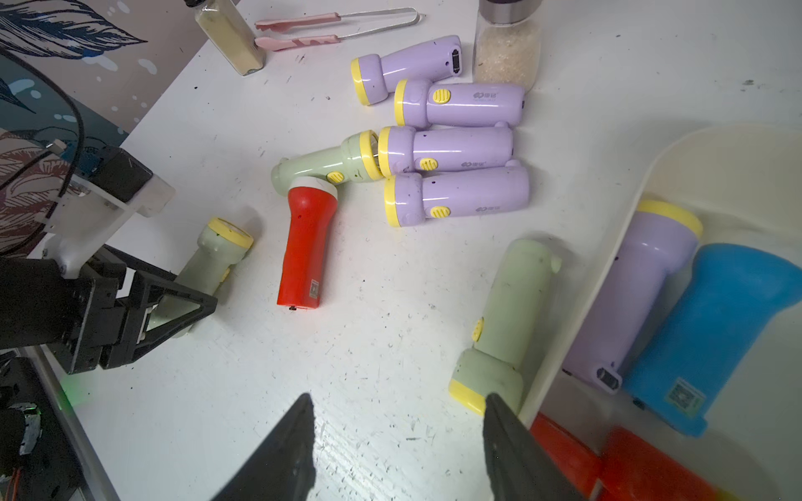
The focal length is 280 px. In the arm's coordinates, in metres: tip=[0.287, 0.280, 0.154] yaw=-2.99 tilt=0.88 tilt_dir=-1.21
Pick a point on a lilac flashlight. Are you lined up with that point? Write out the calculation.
Lilac flashlight: pixel (480, 192)
Spot straight below the gripper: (443, 388)
Error right in the picture ~ 0.041 m
Error up in the picture ~ 0.140 m
Picture right, in the arm's axes = (cos(yaw), sin(yaw)) = (cos(-2.99), sin(-2.99)) = (-0.989, -0.151)
Picture up, in the arm's axes = (-sin(yaw), cos(yaw)) = (0.151, -0.989)
Move = error right * picture right + error up * picture up = 0.041 * (-0.989, -0.151) + 0.140 * (0.151, -0.989) = (-0.019, -0.145) m
Goal = tip + move = (0.287, 0.280) + (-0.019, -0.145) = (0.268, 0.135) m
Length of the move = sqrt((-0.019)**2 + (-0.145)**2) = 0.146 m
Lined up (within 0.02 m)? 0.146 >= 0.02, so no
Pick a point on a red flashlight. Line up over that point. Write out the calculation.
Red flashlight: pixel (313, 193)
Spot straight below the gripper: (443, 388)
Error right in the picture ~ -0.111 m
Error up in the picture ~ 0.156 m
Picture right, in the arm's axes = (cos(yaw), sin(yaw)) = (cos(-2.99), sin(-2.99)) = (-0.989, -0.151)
Picture up, in the arm's axes = (-sin(yaw), cos(yaw)) = (0.151, -0.989)
Move = error right * picture right + error up * picture up = -0.111 * (-0.989, -0.151) + 0.156 * (0.151, -0.989) = (0.133, -0.138) m
Goal = tip + move = (0.287, 0.280) + (0.133, -0.138) = (0.420, 0.142) m
Length of the move = sqrt(0.133**2 + (-0.138)**2) = 0.192 m
Already lined up (within 0.02 m)? 0.192 >= 0.02, so no
